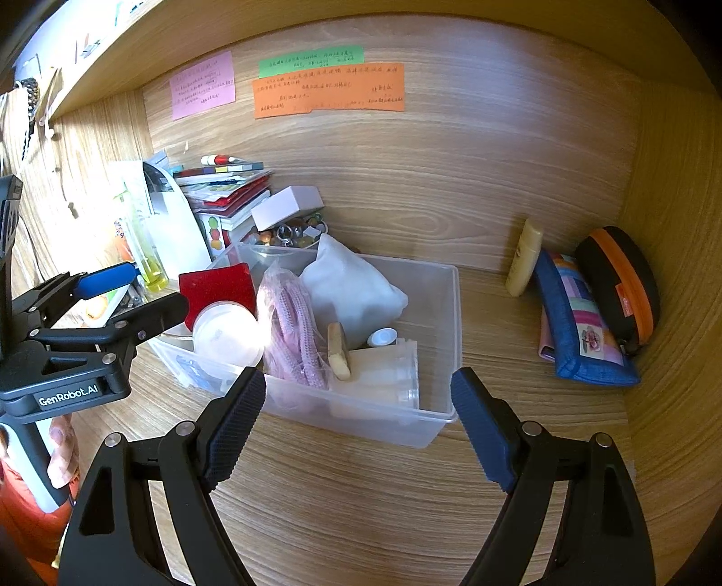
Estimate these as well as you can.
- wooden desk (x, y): (361,496)
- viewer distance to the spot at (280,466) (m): 0.193
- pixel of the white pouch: (352,284)
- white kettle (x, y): No white kettle visible
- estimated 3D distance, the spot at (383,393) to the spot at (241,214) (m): 0.288
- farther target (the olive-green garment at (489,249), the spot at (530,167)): No olive-green garment in view
